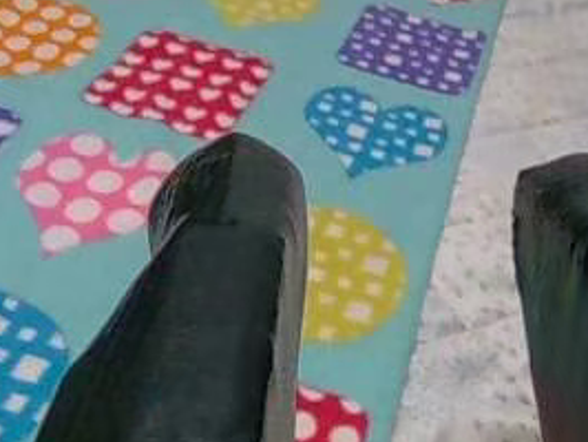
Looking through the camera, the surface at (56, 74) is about 757 millimeters away.
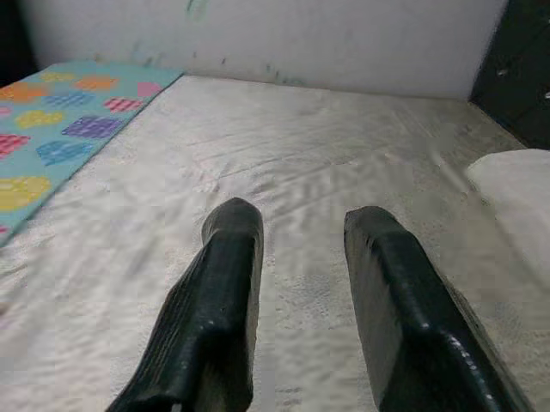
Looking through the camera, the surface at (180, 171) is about 803 millimeters away.
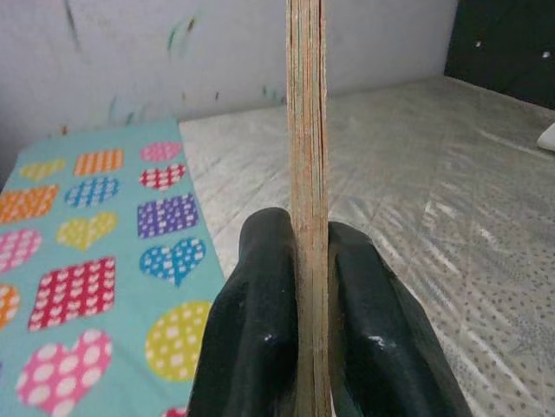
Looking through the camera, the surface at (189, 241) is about 699 millimeters away.
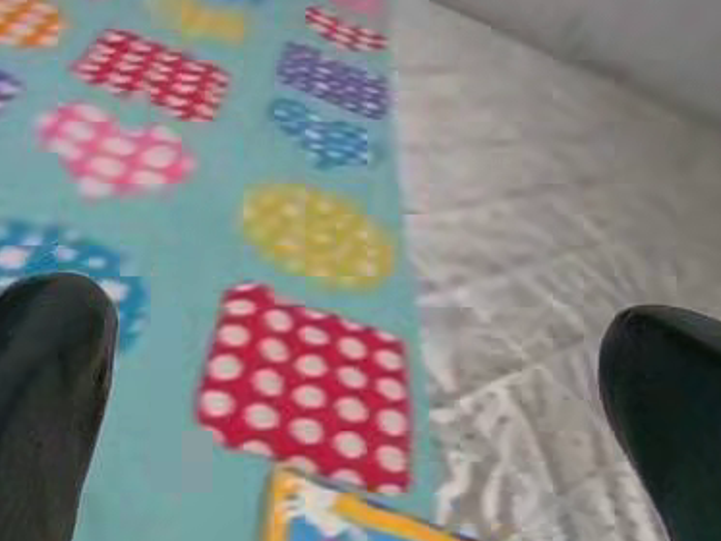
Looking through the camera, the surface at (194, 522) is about 360 millimeters away.
